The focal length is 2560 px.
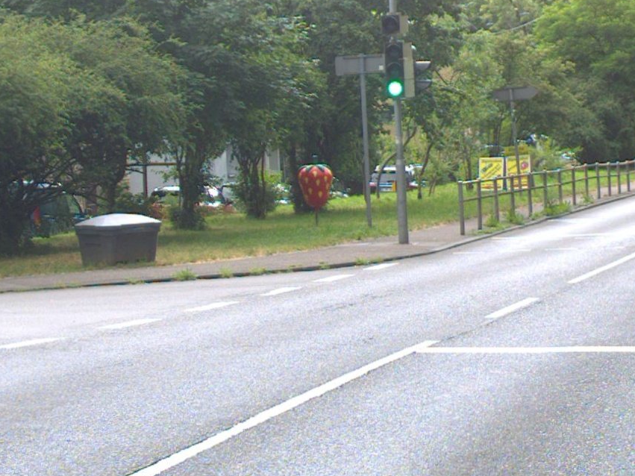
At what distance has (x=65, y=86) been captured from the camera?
3647 cm

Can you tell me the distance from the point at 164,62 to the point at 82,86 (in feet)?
16.4

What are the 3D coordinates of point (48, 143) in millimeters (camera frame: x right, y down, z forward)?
(-3830, -1336, 36431)

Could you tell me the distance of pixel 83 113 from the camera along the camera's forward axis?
38093 mm

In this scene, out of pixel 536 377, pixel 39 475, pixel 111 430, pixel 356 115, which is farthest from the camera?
pixel 356 115

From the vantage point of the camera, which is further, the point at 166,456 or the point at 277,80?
the point at 277,80

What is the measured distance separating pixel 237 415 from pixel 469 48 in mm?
41353

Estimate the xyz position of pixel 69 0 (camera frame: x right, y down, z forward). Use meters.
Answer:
(-4.18, -3.97, 43.03)

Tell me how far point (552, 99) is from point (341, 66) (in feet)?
61.6

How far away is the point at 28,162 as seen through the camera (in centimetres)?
3675

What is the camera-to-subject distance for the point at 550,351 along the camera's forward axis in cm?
2068

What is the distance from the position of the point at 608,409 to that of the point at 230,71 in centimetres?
2844

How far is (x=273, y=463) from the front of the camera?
12865 mm

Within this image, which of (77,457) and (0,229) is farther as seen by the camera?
(0,229)

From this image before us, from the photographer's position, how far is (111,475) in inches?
490

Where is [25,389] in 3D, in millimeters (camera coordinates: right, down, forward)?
(-2017, 1038, 17714)

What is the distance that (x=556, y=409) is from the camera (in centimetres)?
1565

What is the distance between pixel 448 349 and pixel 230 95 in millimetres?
22684

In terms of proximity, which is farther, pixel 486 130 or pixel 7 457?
pixel 486 130

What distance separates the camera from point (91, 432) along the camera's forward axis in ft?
47.0

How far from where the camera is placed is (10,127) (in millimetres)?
34868

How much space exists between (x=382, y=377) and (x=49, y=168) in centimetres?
1898

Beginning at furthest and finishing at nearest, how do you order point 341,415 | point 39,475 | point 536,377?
point 536,377, point 341,415, point 39,475
